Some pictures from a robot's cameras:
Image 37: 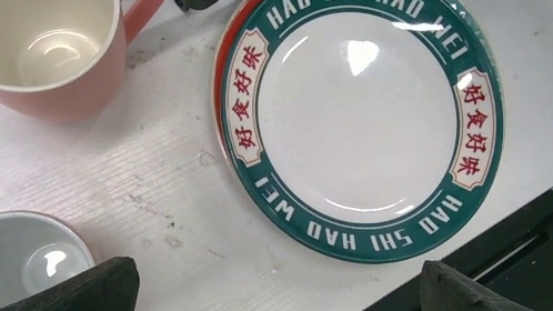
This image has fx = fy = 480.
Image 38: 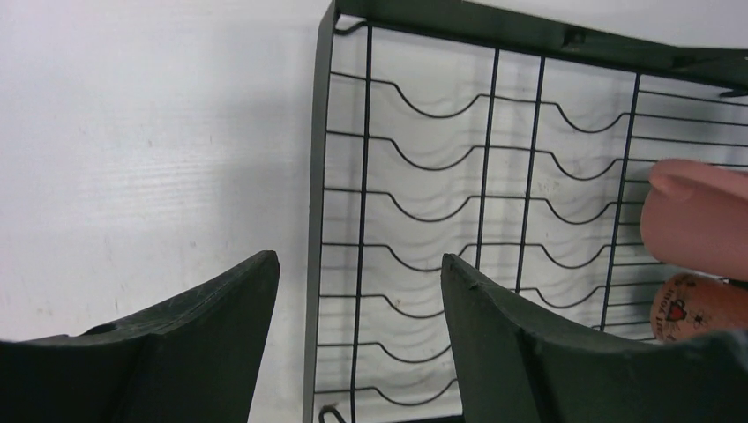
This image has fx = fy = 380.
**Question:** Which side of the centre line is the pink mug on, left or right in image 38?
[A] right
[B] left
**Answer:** A

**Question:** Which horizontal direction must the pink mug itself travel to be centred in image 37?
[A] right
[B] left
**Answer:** A

